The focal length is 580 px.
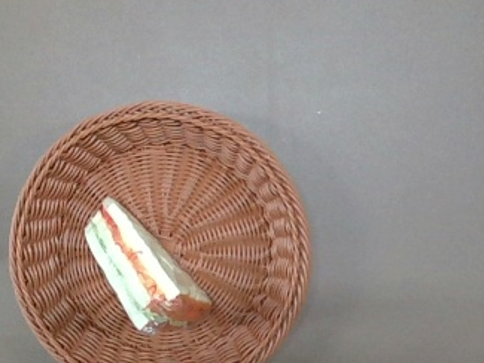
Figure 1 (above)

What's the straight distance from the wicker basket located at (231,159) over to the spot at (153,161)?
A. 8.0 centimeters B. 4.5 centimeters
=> A. 8.0 centimeters
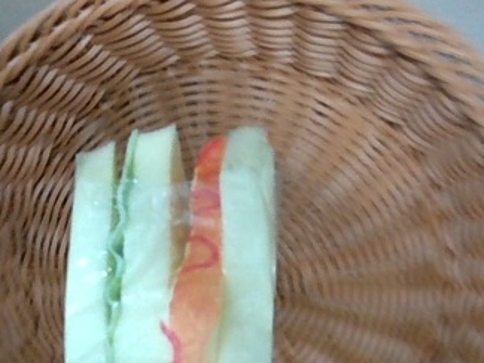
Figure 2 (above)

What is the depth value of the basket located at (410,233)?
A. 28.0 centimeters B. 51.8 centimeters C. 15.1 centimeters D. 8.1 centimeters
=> A. 28.0 centimeters
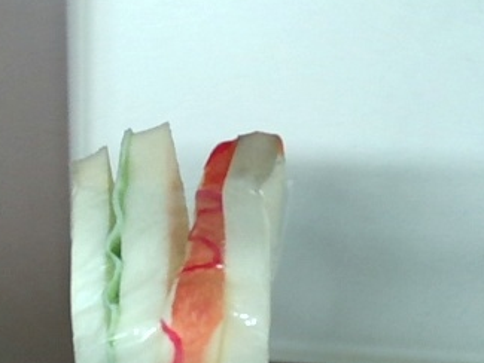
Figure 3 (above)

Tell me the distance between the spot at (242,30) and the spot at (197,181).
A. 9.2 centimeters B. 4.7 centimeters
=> A. 9.2 centimeters
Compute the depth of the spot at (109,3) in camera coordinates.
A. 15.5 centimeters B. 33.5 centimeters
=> B. 33.5 centimeters
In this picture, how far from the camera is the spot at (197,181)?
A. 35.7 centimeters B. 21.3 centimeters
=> A. 35.7 centimeters
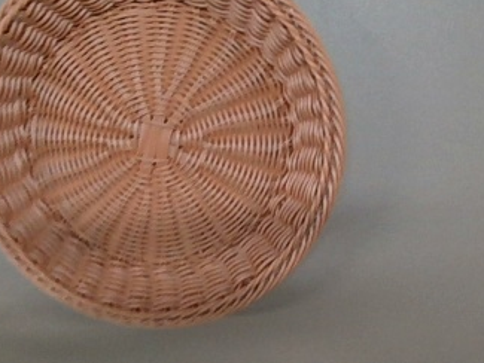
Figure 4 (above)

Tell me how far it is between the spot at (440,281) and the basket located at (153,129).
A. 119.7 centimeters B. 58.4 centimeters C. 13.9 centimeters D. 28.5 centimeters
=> D. 28.5 centimeters
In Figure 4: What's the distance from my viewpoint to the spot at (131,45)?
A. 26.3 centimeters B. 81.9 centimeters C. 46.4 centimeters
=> C. 46.4 centimeters
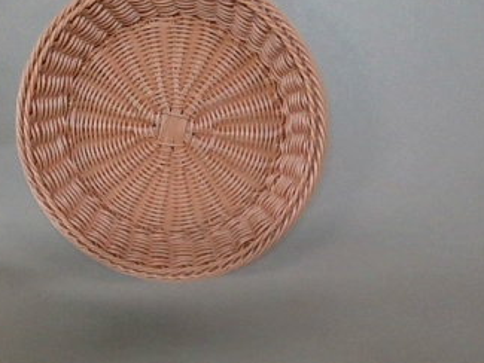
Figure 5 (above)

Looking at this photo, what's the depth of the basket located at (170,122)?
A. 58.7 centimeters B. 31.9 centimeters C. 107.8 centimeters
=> A. 58.7 centimeters
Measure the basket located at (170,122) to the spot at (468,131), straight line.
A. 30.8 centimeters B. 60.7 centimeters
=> A. 30.8 centimeters
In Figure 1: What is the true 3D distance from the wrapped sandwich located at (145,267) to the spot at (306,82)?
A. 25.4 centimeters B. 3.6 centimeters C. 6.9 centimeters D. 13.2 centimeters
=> A. 25.4 centimeters
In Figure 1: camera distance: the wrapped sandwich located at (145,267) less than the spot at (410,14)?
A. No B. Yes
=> B. Yes
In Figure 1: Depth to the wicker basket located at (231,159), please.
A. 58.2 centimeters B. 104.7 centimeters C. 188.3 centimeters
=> A. 58.2 centimeters
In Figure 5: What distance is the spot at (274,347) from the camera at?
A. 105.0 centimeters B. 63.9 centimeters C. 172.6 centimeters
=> B. 63.9 centimeters
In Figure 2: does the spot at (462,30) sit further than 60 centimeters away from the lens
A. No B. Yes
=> A. No
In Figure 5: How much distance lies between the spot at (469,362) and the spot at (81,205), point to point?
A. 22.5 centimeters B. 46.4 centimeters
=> B. 46.4 centimeters
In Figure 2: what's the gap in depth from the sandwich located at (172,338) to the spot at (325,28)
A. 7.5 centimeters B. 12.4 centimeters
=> B. 12.4 centimeters
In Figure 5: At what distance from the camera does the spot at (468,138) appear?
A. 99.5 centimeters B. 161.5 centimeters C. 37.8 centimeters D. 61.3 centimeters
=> D. 61.3 centimeters
